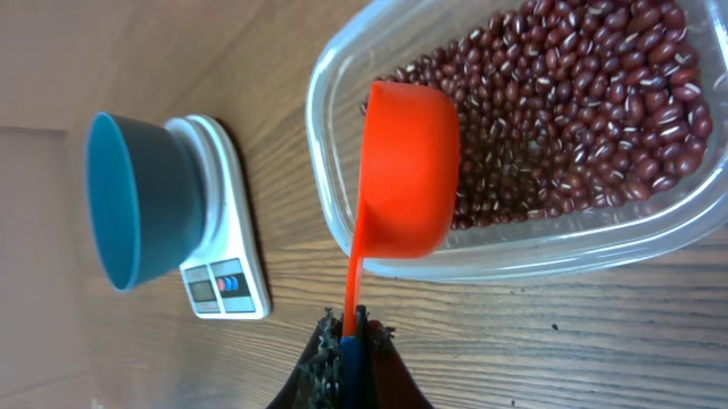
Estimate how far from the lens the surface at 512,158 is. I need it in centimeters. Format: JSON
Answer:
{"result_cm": 17.3}
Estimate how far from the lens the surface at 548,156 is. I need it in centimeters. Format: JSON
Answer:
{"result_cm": 16.3}
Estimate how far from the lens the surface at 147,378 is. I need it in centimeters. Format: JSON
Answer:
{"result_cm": 64.6}
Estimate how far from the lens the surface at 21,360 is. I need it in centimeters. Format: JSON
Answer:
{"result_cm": 84.7}
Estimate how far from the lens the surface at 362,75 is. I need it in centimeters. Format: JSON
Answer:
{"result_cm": 18.4}
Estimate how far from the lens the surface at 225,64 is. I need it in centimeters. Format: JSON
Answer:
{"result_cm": 37.9}
